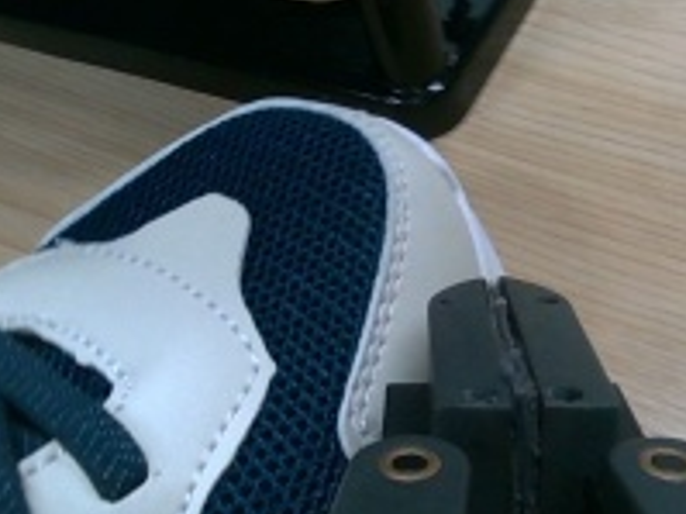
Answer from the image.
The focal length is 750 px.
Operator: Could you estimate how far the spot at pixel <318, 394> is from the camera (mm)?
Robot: 92 millimeters.
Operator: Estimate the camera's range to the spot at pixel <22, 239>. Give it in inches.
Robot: 7.8 inches.
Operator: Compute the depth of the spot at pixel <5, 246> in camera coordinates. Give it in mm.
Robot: 199 millimeters.
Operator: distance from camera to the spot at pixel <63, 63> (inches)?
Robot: 9.4 inches.
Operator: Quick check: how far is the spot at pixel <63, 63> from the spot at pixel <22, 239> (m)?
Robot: 0.066 meters.
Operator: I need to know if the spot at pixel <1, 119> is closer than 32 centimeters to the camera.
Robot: Yes.
